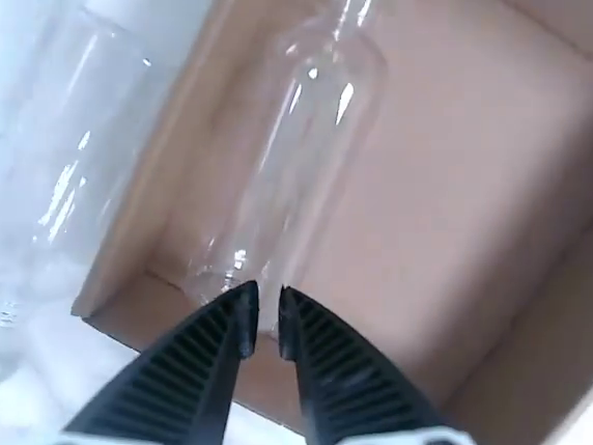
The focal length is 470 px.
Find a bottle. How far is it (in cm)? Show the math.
Location: (315, 88)
Opposite edges: (230, 124), (338, 176)
Size in pixels = √((338 − 230)² + (176 − 124)²) = 120 px
Physical size ≈ 4.6 cm
Depth = focal length × physical size / size in pixels = 470 × 4.6 / 120 = 18.0 cm
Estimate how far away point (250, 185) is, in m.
0.185
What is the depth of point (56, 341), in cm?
19.5
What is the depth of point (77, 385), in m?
0.199
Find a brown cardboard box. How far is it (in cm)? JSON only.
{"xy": [455, 253], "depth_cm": 18.7}
